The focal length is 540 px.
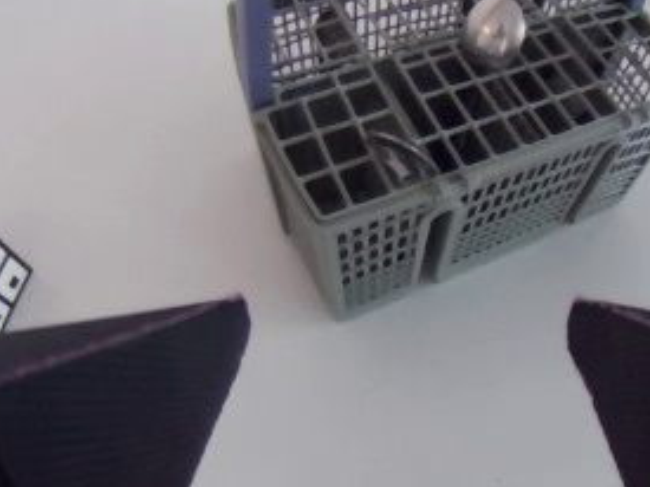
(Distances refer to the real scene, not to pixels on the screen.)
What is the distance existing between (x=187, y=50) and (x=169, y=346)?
1.268 ft

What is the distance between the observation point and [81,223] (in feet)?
1.14

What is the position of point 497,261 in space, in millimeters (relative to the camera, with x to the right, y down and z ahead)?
(104, 12, 314)

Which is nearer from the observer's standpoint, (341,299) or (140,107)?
(341,299)

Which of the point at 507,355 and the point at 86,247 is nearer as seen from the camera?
the point at 507,355

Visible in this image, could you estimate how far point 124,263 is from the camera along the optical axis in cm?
33.1

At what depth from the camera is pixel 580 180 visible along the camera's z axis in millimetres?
260

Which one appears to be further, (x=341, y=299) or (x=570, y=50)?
(x=341, y=299)

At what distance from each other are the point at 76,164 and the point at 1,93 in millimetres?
142

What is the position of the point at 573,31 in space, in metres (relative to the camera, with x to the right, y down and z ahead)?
(0.127, -0.108, 0.239)

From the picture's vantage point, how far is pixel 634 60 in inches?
8.92

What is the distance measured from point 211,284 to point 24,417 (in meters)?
0.27

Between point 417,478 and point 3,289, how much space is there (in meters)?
0.28

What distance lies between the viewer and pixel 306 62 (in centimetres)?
23.5

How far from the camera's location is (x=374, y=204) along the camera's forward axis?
20.1 cm

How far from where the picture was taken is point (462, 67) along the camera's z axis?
0.23 metres

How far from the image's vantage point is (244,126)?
37.4 cm
